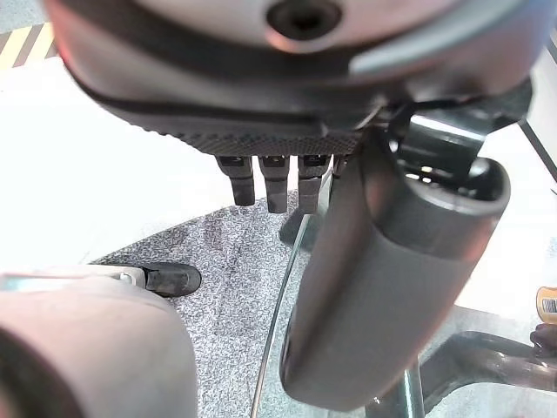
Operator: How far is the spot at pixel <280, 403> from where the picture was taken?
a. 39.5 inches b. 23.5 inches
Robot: b
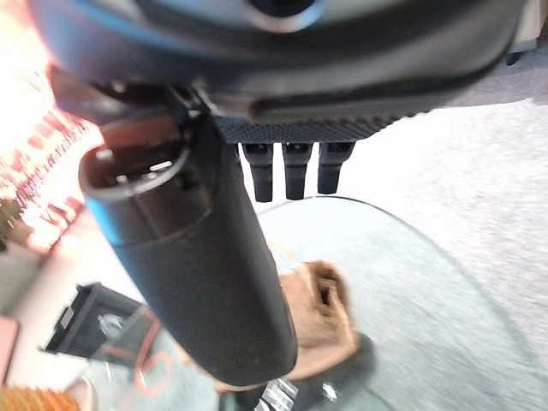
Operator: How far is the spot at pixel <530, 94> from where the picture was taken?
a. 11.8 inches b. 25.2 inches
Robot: b
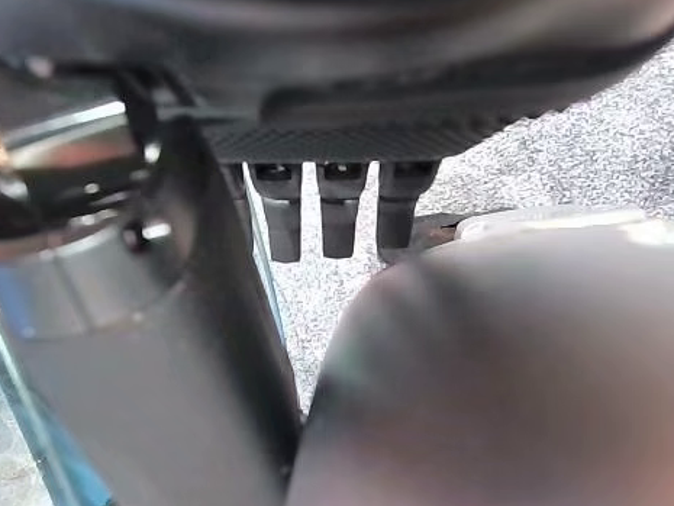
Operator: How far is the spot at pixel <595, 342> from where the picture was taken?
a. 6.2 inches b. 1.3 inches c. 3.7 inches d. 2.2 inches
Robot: c
